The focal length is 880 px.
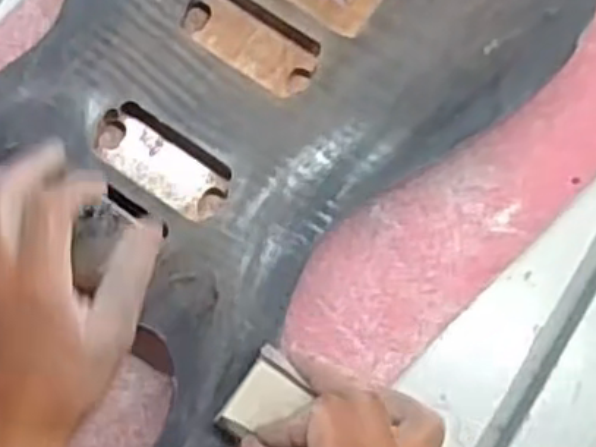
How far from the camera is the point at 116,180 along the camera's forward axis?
51.2 centimetres

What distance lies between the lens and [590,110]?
60.4cm

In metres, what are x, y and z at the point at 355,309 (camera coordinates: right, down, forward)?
(0.032, 0.054, 0.563)

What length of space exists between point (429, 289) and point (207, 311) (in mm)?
143

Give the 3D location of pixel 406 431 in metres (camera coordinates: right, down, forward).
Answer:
(0.054, 0.109, 0.477)

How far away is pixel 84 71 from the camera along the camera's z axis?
1.718ft

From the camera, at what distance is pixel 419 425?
0.475 meters

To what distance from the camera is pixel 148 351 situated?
1.783 feet

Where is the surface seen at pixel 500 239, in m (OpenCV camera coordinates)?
(0.115, 0.013, 0.584)

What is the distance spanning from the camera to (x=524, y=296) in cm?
58.8

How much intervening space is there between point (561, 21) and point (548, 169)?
8.5 centimetres

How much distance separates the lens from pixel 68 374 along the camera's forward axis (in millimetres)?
415

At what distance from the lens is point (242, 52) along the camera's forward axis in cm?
55.6

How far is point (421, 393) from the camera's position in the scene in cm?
56.9
